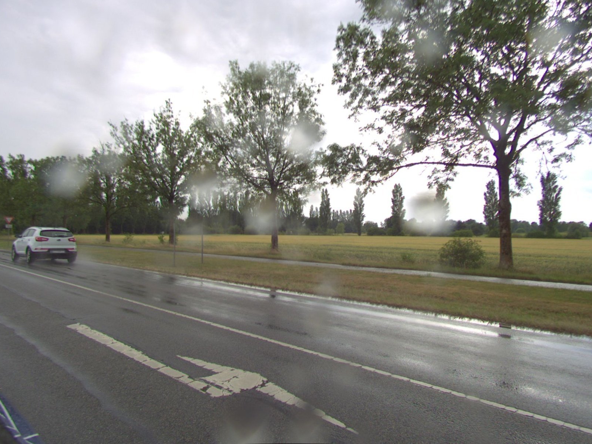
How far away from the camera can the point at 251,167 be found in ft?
74.4

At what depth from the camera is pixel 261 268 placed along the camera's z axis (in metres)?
15.9

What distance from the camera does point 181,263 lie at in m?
18.3

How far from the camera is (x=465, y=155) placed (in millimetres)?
15775

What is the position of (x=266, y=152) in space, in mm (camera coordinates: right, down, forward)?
(-1886, -4415, 24072)

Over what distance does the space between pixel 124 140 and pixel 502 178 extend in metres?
29.2

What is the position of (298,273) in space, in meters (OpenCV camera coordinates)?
(0.08, 1.92, 14.21)

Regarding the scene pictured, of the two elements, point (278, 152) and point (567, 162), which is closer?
point (567, 162)

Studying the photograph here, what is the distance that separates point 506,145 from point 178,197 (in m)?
26.7

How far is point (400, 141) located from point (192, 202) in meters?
21.1

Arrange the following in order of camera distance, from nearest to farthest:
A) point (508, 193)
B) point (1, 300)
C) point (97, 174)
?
point (1, 300) → point (508, 193) → point (97, 174)

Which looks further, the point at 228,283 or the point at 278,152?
the point at 278,152

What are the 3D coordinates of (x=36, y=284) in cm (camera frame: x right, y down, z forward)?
(-692, 162, 981)

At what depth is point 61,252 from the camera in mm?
15371

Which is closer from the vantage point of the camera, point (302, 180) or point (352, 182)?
point (352, 182)

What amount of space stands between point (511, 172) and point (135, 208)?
37.2 metres

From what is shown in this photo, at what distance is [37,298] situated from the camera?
7919mm

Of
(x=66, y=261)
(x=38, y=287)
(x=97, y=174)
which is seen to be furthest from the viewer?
(x=97, y=174)

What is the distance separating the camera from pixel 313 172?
23.1 m

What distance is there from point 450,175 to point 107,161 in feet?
125

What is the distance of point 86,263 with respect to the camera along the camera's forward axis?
16031 millimetres

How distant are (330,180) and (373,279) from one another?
8337 mm

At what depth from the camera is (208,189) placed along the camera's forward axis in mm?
22797
